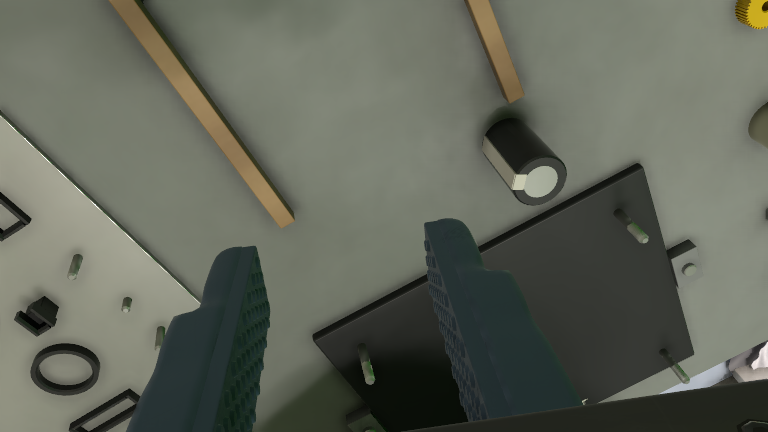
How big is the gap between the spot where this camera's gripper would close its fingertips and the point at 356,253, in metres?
0.162

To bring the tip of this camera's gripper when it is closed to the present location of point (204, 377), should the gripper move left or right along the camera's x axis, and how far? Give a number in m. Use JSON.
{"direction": "left", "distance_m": 0.021}

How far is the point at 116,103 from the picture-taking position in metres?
0.260

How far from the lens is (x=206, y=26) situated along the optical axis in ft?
0.824

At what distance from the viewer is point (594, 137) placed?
0.318 m

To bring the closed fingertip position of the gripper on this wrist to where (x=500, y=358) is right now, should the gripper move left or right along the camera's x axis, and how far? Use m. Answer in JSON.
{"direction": "right", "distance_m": 0.029}

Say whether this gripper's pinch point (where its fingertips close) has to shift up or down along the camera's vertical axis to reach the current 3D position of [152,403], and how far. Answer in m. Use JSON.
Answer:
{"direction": "down", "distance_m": 0.018}

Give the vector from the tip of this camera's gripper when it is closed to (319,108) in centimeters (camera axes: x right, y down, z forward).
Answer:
(-1.8, -6.0, 11.6)

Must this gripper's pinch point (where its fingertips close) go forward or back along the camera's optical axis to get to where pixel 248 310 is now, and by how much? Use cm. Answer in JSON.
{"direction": "back", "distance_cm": 2.7}

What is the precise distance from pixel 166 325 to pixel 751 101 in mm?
319

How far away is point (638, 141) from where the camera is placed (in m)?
0.325

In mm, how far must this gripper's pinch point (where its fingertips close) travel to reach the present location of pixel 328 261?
162

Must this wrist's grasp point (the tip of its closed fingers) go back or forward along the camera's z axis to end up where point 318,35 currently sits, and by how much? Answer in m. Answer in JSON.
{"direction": "forward", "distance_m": 0.099}

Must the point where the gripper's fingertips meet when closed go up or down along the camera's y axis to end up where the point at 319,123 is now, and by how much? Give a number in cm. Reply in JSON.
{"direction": "up", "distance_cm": 5.4}

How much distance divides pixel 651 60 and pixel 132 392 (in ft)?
1.019

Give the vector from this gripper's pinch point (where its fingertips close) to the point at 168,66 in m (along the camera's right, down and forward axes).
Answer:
(-0.074, -0.071, 0.085)

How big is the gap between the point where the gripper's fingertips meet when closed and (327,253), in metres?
0.160

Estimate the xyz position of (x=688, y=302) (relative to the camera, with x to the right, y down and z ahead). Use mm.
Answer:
(191, 54, 399)

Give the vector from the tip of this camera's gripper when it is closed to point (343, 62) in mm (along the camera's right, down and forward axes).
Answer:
(-7, -78, 107)
